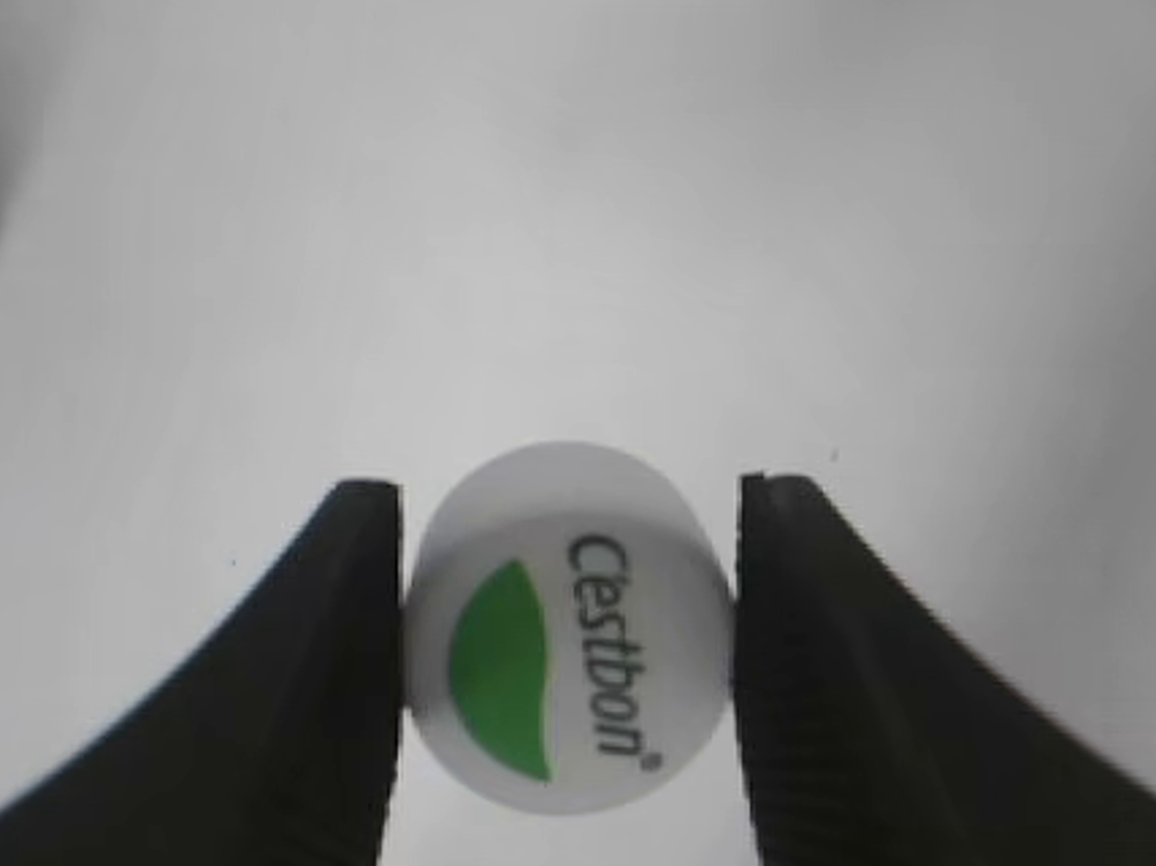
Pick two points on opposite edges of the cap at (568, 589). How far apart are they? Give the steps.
Real span ≈ 3.3 cm
Opposite edges: (568, 442), (568, 815)
Apparent span = 815 - 442 = 373 px
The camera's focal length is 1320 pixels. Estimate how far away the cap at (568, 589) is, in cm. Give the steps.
Depth = focal length × real span / apparent span = 1320 × 3.3 / 373 = 11.7 cm
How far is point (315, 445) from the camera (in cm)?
29.7
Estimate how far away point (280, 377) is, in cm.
29.5
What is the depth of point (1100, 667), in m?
0.277
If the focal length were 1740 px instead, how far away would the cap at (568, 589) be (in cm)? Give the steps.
Depth = focal length × real span / apparent span = 1740 × 3.3 / 373 = 15.4 cm
